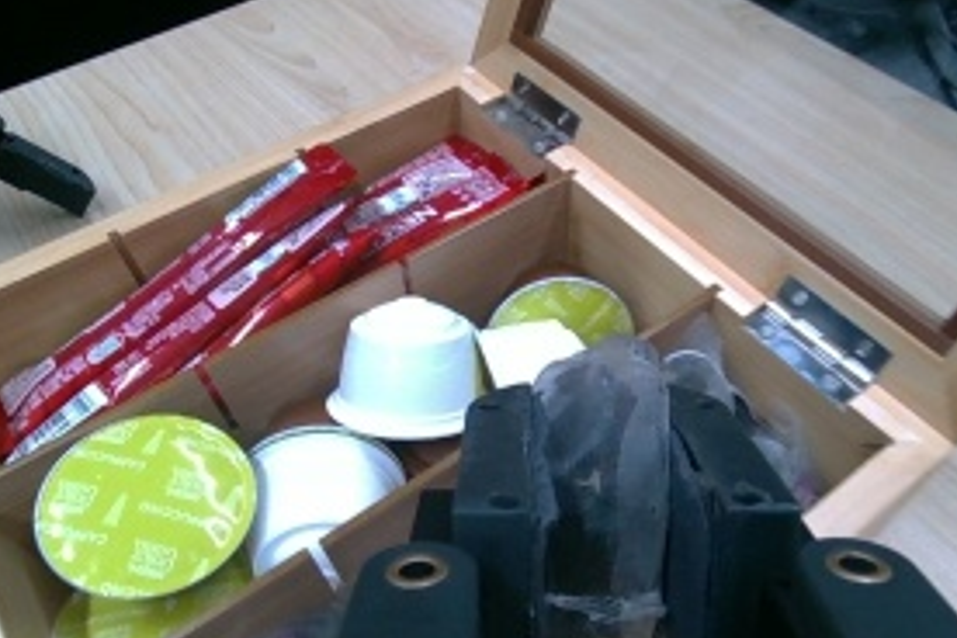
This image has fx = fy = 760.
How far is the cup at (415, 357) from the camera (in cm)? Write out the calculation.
Actual size: about 4.3 cm
Opposite edges: (390, 438), (433, 302)
Size in pixels = sqrt((433 - 390)^2 + (438 - 302)^2) = 143 px
Distance from the camera = focal length * actual size / size in pixels = 760 * 4.3 / 143 = 22.9 cm
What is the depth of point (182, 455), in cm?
20.6
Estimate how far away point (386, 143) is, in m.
0.291
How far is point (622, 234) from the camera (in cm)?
25.3
